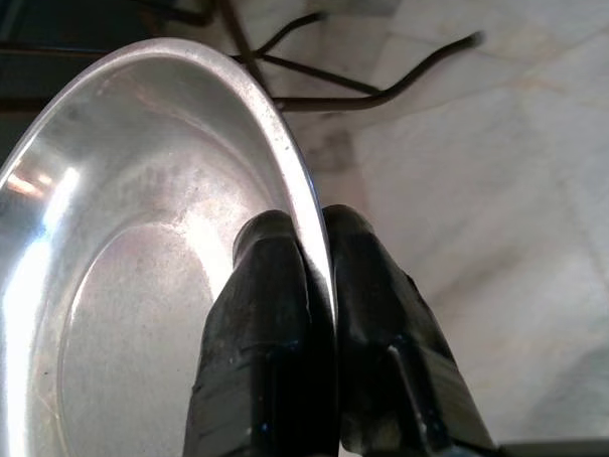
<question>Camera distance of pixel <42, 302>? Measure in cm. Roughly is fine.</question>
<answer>18 cm</answer>
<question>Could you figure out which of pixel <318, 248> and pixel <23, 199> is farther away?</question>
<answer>pixel <23, 199></answer>
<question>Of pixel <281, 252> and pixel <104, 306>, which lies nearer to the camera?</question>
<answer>pixel <281, 252></answer>
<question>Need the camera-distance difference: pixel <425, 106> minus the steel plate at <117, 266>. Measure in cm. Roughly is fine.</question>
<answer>70 cm</answer>
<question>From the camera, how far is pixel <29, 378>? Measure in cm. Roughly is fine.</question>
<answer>17 cm</answer>
